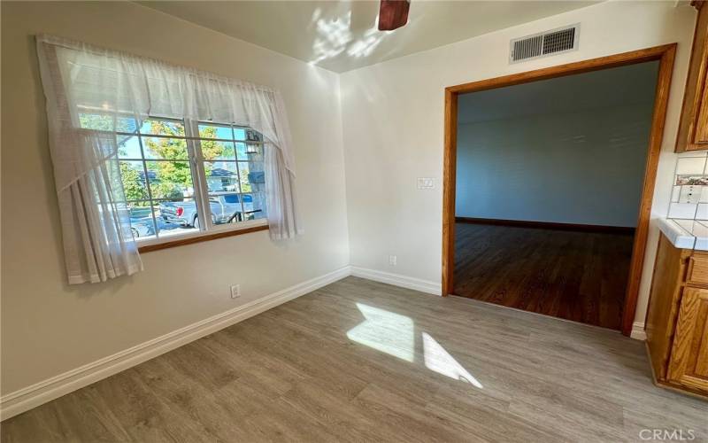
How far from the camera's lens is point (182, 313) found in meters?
2.38

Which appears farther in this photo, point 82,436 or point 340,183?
point 340,183

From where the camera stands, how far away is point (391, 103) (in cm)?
314

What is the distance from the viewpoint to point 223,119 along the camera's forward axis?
2406mm

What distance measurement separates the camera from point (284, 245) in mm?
3068

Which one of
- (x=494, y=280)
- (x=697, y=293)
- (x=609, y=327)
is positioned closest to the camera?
(x=697, y=293)

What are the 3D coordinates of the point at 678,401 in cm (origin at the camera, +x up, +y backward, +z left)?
(-101, -163, -183)

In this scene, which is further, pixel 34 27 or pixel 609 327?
pixel 609 327

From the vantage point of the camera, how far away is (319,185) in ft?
11.1

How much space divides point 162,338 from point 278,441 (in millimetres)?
1378

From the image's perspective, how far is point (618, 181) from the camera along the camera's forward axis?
18.1 ft

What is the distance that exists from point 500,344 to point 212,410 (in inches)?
80.1

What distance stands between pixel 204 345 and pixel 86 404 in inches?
29.0

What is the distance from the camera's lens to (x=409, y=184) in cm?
319

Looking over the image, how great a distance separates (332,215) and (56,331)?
8.25ft

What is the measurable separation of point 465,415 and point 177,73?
2.96m

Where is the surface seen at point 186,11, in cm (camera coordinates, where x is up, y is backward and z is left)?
(152, -210, 121)

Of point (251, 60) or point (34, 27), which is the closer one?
point (34, 27)

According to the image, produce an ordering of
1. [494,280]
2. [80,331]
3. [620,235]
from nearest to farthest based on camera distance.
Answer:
[80,331]
[494,280]
[620,235]

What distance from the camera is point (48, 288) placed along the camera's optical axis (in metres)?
1.79

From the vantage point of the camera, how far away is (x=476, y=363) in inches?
79.3

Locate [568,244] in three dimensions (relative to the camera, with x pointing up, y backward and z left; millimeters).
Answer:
(-387, -4965, -3682)

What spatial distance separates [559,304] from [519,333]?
2.63ft
